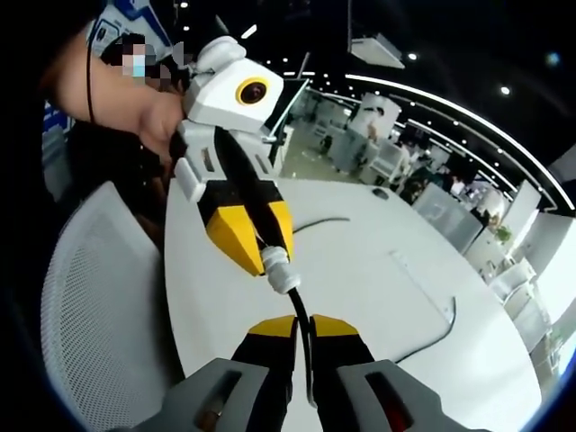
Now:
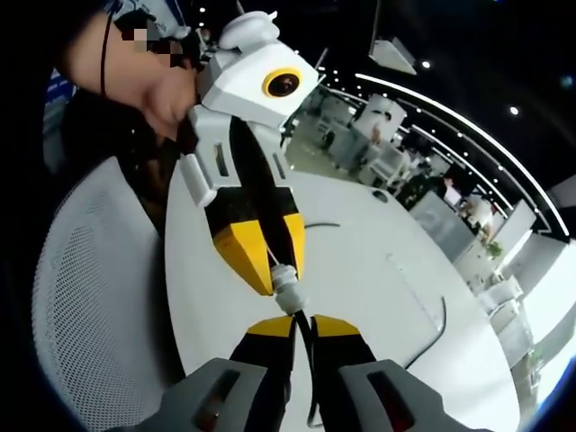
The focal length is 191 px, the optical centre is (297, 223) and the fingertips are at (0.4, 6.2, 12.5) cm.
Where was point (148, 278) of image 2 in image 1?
[150, 291]
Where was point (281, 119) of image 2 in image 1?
[258, 124]
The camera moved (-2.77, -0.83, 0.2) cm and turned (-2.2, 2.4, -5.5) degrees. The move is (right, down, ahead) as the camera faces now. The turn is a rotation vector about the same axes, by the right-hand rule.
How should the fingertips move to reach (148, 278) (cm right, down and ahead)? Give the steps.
In image 1: (150, 291)
Lens distortion: too large to triangulate
Depth by eye ≈ 23.1 cm
Right of the camera ≈ -24.1 cm
Down from the camera ≈ 8.9 cm
From the fingertips = (right, down, depth) − fingertips = (-24.1, 8.9, 23.1) − (0.4, 6.2, 12.5) = (-24.5, 2.7, 10.6) cm
Between the fingers? no
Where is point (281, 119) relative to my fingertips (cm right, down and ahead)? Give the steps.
In image 1: (258, 124)
Lens distortion: too large to triangulate
Depth by eye ≈ 13.6 cm
Right of the camera ≈ -1.3 cm
Down from the camera ≈ -8.4 cm
From the fingertips = (right, down, depth) − fingertips = (-1.3, -8.4, 13.6) − (0.4, 6.2, 12.5) = (-1.7, -14.6, 1.1) cm
Between the fingers? no
